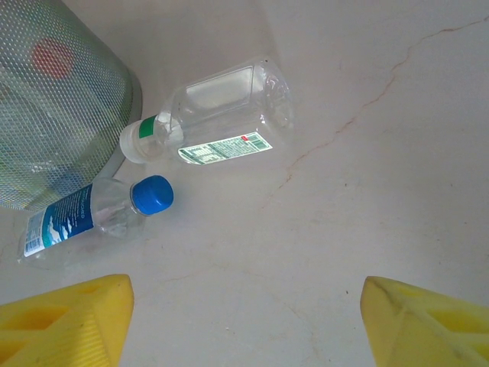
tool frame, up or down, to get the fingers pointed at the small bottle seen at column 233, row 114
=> up
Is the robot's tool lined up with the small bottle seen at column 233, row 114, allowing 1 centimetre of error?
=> nope
